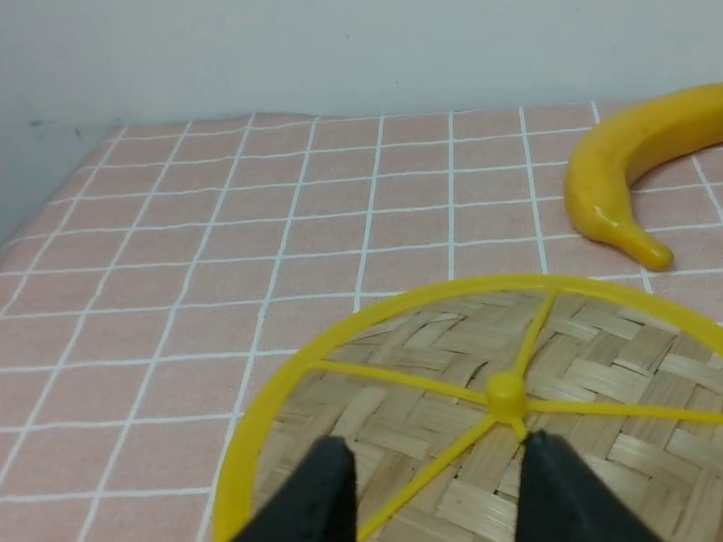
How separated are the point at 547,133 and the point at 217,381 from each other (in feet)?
0.86

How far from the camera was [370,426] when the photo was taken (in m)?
0.30

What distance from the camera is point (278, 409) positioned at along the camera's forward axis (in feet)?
1.09

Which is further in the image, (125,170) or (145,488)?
(125,170)

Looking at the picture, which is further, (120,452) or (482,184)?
(482,184)

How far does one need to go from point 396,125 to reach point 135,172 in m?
0.17

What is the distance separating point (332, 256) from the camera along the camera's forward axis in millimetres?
439

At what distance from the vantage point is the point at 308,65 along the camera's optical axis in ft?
1.80

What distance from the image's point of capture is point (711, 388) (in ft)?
0.97

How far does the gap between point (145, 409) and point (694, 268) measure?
10.31 inches

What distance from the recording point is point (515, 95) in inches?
21.62

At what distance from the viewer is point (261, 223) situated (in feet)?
1.56

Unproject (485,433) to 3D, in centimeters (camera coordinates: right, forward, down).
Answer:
(4.3, 28.2, 5.7)

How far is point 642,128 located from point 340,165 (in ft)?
0.59

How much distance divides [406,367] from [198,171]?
0.854 ft

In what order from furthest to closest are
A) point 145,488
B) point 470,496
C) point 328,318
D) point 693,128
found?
point 693,128 > point 328,318 > point 145,488 > point 470,496

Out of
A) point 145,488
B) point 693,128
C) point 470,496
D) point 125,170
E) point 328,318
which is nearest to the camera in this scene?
point 470,496

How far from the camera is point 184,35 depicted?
0.54 metres

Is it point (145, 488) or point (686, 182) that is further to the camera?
point (686, 182)

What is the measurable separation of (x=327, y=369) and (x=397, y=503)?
83mm

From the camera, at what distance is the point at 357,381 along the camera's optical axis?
12.91 inches

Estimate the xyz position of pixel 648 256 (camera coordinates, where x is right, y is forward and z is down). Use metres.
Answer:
(0.137, 0.385, -0.007)

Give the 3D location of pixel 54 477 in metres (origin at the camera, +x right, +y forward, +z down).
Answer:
(-0.125, 0.345, 0.085)
